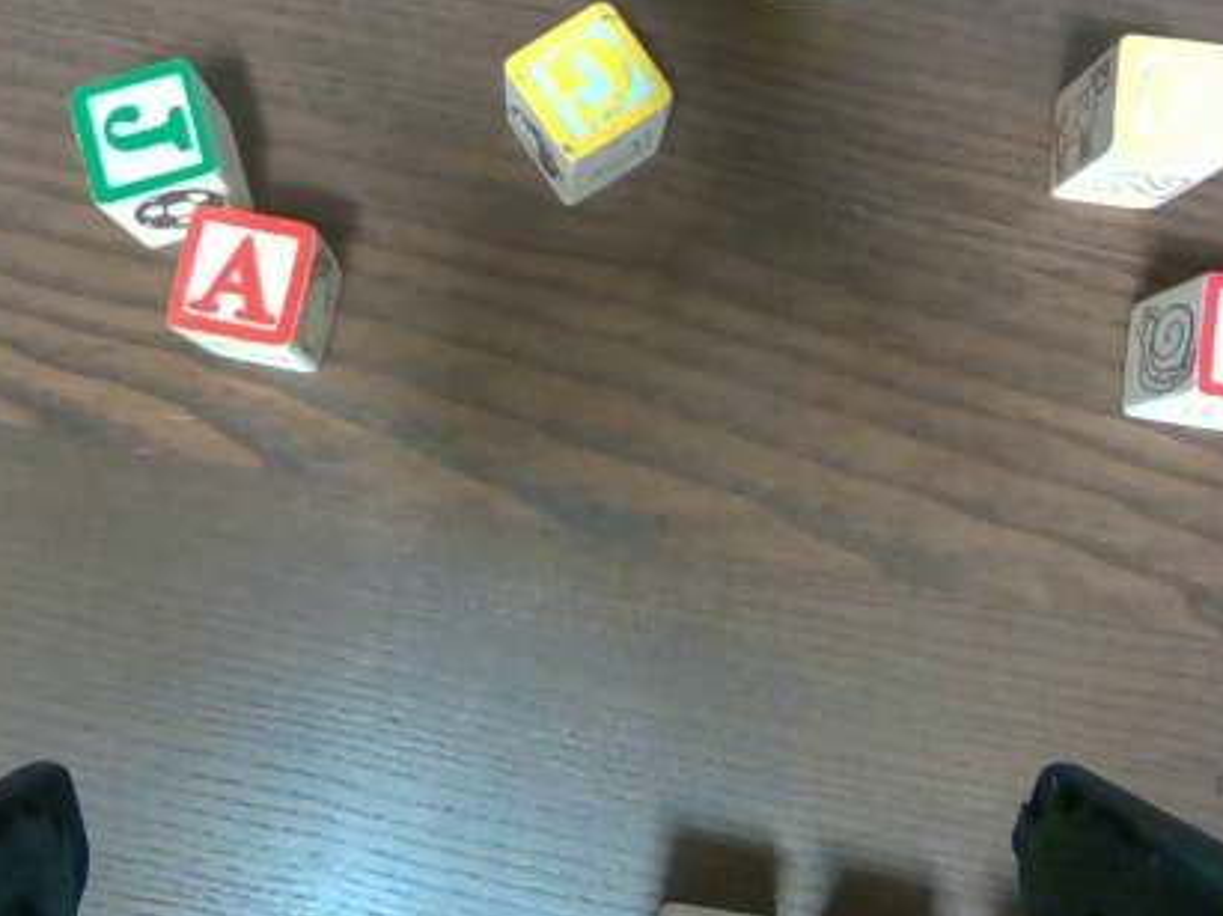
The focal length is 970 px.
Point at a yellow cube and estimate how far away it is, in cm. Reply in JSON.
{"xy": [1147, 135], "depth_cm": 22.6}
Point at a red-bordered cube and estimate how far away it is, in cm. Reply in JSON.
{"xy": [260, 275], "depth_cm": 22.3}
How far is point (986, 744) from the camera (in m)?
0.245
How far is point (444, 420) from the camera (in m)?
0.251
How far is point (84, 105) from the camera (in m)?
0.227
